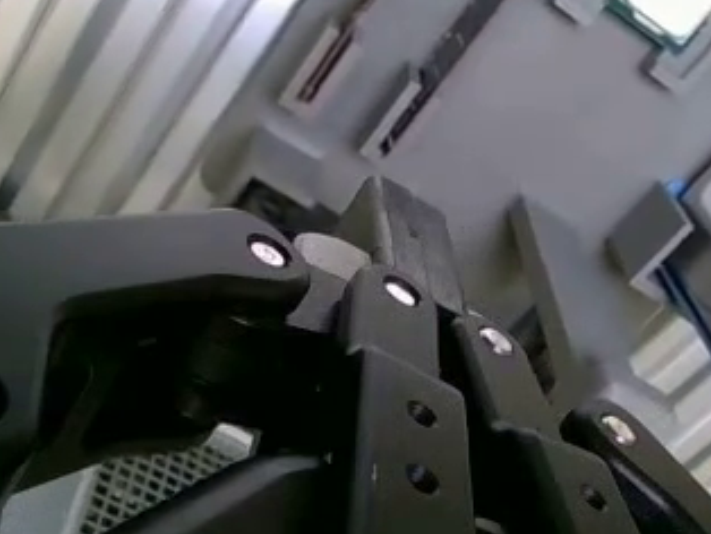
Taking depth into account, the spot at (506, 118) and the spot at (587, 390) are 0.133 m apart.
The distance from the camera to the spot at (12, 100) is 0.360 m.
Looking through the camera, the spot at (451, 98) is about 0.351 m away.
